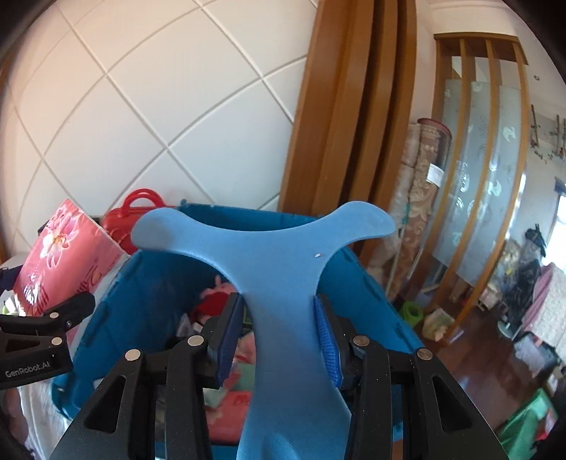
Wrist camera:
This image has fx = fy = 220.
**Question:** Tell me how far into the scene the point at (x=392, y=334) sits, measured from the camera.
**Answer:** 25.0 cm

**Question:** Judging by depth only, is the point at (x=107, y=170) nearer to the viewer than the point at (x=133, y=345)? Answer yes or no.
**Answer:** no

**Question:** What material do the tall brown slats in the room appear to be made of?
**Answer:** Wood

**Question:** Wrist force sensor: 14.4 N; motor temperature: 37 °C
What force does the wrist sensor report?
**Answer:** 14.4 N

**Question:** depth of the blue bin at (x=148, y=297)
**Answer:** 29.8 cm

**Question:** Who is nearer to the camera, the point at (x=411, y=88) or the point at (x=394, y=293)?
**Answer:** the point at (x=411, y=88)

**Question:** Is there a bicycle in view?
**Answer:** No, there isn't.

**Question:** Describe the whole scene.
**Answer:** Black gripper fingers reach toward an open blue bin with colourful items inside, and a smooth light blue object with a forked, tail-like top stands in front. A red bag and a pink floral item are on the left, near a white wall with a diamond pattern. Tall brown slats and household clutter fill the right side of the room.

